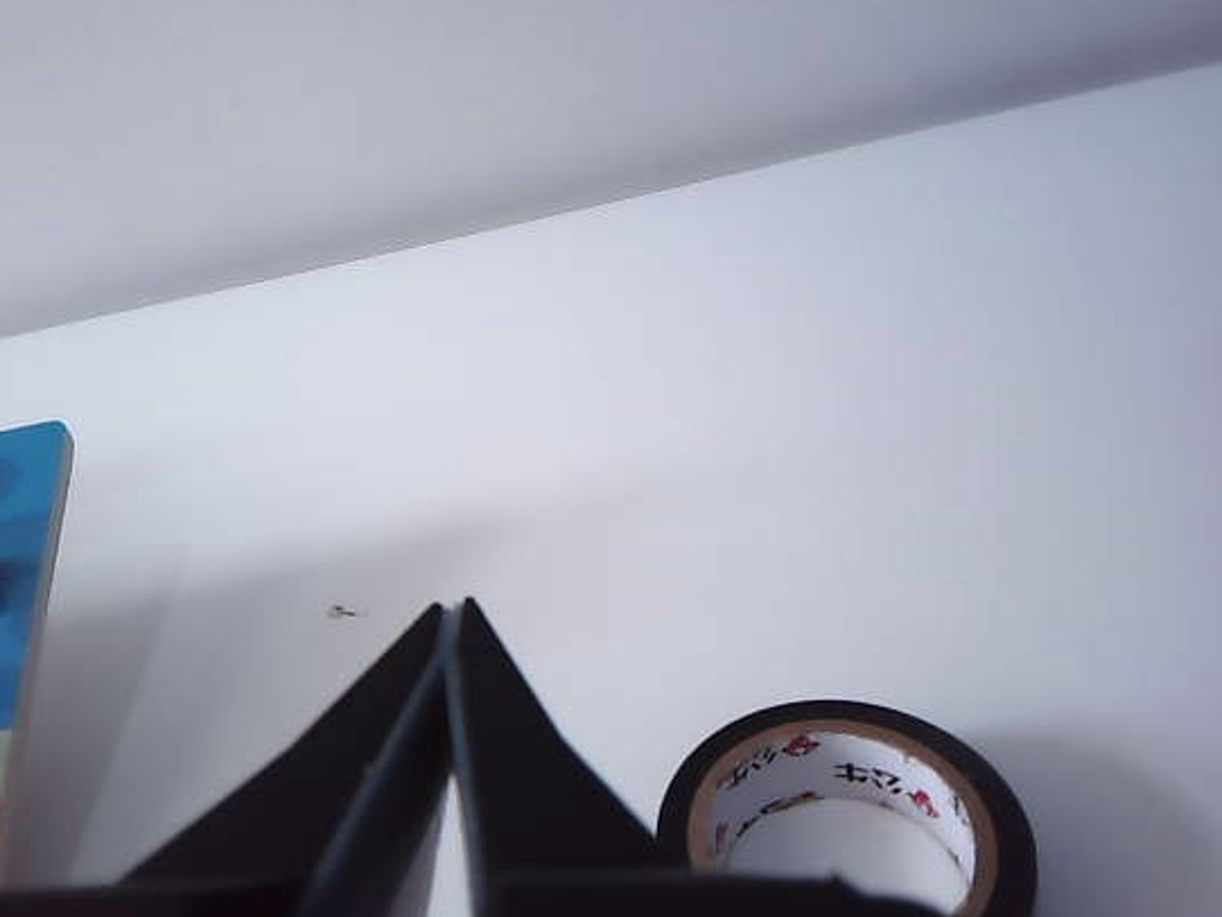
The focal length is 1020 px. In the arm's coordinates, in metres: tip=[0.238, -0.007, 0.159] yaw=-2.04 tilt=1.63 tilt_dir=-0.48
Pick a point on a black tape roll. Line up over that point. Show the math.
Black tape roll: pixel (850, 827)
Going straight down, the gripper lands at: (416, 849)
Error right in the picture ≈ 0.059 m
Error up in the picture ≈ 0.085 m
Picture right, in the arm's axes = (cos(yaw), sin(yaw)) = (cos(-2.04), sin(-2.04)) = (-0.452, -0.892)
Picture up, in the arm's axes = (-sin(yaw), cos(yaw)) = (0.892, -0.452)
Move = error right * picture right + error up * picture up = 0.059 * (-0.452, -0.892) + 0.085 * (0.892, -0.452) = (0.049, -0.091) m
Target = tip + move = (0.238, -0.007) + (0.049, -0.091) = (0.287, -0.098) m
Length of the move = sqrt(0.049^2 + (-0.091)^2) = 0.103 m
Lined up to begin with (within 0.02 m)? 0.103 >= 0.02, so no
